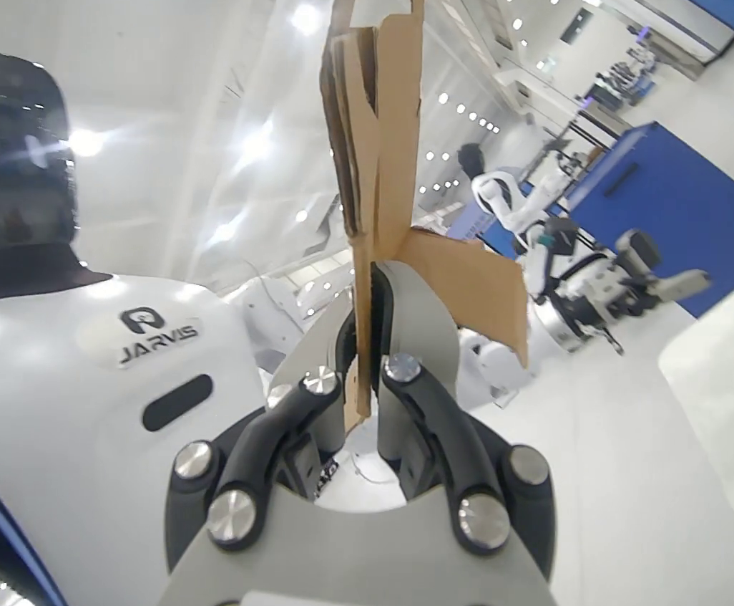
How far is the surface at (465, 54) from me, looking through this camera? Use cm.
The surface at (465, 54) sits about 662.4 cm away.
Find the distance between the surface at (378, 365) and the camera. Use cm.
I'd estimate 11.5 cm.
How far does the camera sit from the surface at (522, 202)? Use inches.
Roughly 83.9 in from the viewpoint.
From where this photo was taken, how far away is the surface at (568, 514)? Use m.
I'd estimate 1.391 m.
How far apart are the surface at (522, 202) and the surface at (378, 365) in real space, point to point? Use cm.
They're about 233.0 cm apart.
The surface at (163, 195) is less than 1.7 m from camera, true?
no
